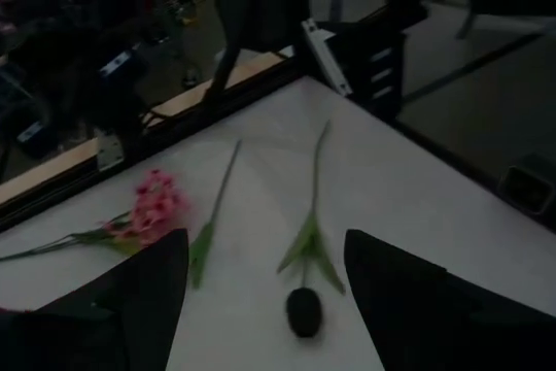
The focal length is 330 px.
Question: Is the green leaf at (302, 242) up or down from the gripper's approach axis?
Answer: down

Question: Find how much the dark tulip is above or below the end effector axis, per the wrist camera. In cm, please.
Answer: 16.0 cm down

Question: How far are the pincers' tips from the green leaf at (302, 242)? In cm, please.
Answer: about 29.2 cm

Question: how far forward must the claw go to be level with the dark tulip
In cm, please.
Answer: about 17.0 cm

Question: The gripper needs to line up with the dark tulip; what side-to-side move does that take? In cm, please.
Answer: 5.1 cm right

